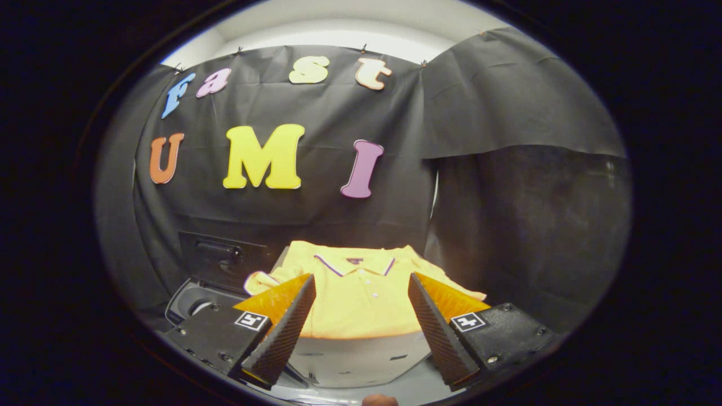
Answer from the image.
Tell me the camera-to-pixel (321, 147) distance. roughly 28.2 inches
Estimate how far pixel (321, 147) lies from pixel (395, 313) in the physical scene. roughly 28.2 inches
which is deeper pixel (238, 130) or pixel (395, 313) pixel (238, 130)
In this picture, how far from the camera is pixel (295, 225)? roughly 29.4 inches
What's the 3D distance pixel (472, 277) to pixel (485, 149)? roughly 21.7 inches
